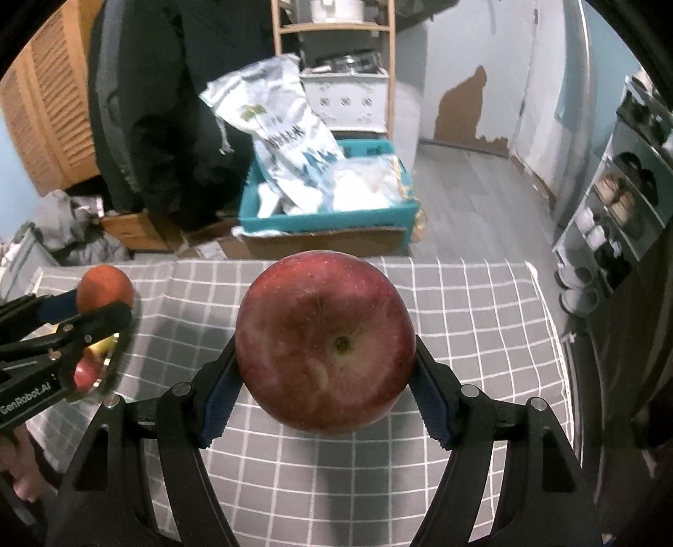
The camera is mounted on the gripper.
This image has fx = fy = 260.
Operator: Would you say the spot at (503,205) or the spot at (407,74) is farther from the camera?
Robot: the spot at (503,205)
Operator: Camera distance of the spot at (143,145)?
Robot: 40.8 centimetres
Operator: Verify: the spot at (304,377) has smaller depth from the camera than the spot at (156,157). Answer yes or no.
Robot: yes
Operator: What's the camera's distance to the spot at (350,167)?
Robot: 47.4 centimetres
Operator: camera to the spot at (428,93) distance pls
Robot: 111.9 centimetres
